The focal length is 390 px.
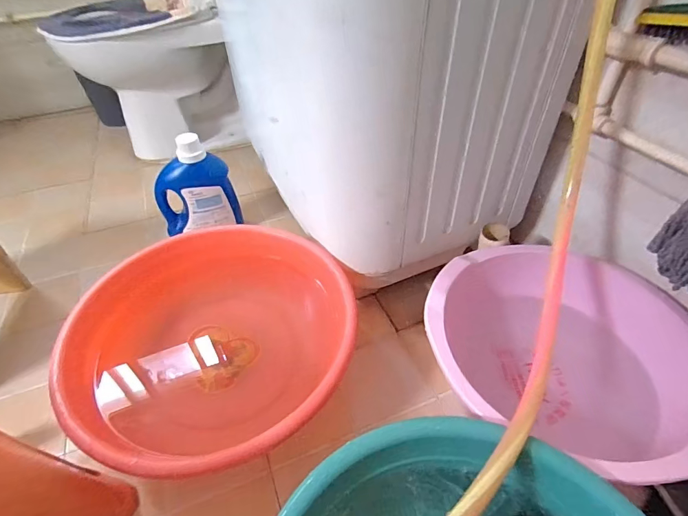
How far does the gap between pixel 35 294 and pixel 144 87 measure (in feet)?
2.299

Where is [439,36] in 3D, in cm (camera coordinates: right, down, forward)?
(11.8, -27.2, 48.1)

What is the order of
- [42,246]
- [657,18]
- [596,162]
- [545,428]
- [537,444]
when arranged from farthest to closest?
[42,246] > [596,162] > [545,428] > [657,18] > [537,444]

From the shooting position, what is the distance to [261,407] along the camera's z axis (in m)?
0.650

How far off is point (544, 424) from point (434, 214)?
0.384 m

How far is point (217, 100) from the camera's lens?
130.1 cm

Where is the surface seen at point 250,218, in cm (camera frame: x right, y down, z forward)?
(-25.3, -10.7, 105.5)

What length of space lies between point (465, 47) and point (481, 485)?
513 mm

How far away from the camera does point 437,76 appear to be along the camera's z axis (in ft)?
1.691

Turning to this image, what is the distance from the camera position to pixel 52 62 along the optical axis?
4.878 feet

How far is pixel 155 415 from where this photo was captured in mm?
612

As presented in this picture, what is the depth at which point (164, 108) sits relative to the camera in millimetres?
1258

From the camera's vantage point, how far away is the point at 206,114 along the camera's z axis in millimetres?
1316

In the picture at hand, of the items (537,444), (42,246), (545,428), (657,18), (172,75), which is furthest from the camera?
(172,75)

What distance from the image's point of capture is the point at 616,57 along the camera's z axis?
0.579 metres

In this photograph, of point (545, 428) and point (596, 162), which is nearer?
point (545, 428)

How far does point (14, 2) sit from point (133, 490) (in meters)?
1.718

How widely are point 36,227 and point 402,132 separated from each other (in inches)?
42.89

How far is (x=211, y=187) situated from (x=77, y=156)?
35.24 inches

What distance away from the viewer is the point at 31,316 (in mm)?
809

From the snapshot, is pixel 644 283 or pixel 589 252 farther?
pixel 589 252

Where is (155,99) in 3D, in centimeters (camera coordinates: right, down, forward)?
(-60.1, -50.6, 123.8)

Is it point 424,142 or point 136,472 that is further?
point 424,142
